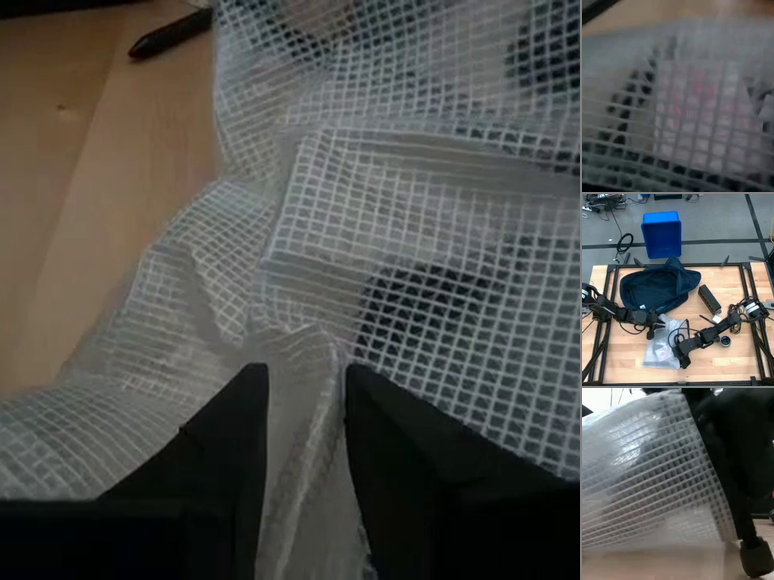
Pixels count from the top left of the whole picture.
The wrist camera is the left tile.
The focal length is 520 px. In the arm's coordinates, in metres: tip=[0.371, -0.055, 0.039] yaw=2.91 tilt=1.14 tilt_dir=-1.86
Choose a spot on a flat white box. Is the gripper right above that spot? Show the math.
Flat white box: at (435, 203)
Going straight down, the gripper lands at: (283, 425)
Gap right in the image ≈ 0.047 m
Gap up in the image ≈ 0.069 m
Image right, in the arm's axes = (cos(yaw), sin(yaw)) = (cos(2.91), sin(2.91)) = (-0.973, 0.230)
Image up, in the arm's axes = (-sin(yaw), cos(yaw)) = (-0.230, -0.973)
Move = gap right · image right + gap up · image up = 0.047 · (-0.973, 0.230) + 0.069 · (-0.230, -0.973) = (-0.062, -0.056) m
New position = tip + move = (0.371, -0.055) + (-0.062, -0.056) = (0.309, -0.111) m
Distance to move = √((-0.062)² + (-0.056)²) = 0.084 m
Lined up (within 0.02 m)? 0.084 ≥ 0.02, so no
